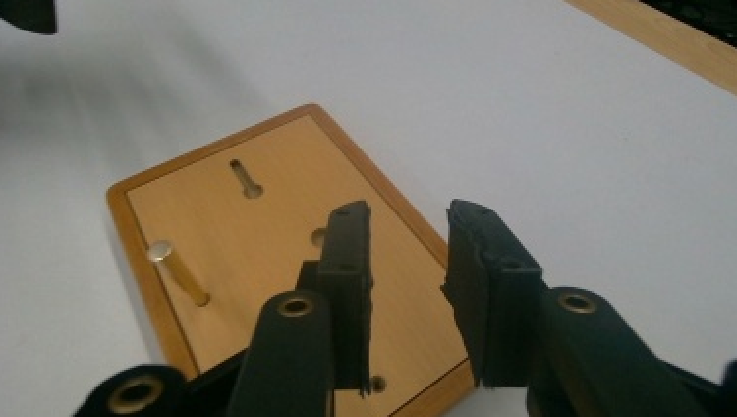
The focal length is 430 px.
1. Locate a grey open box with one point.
I don't see the grey open box anywhere in the frame.
2. Point to the short brass peg.
column 177, row 268
